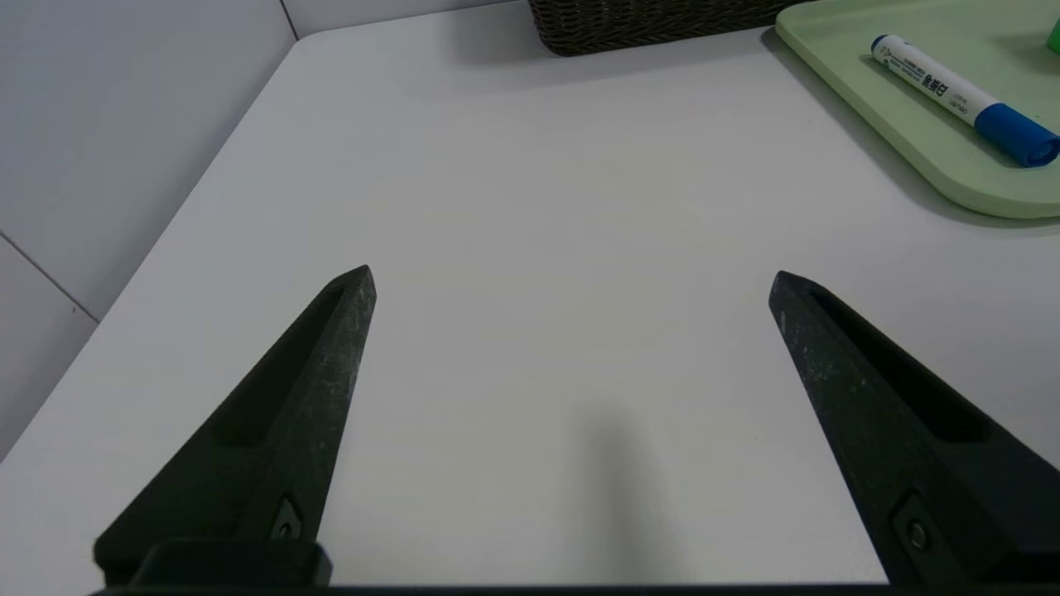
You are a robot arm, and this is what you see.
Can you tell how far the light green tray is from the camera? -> About 34.4 cm.
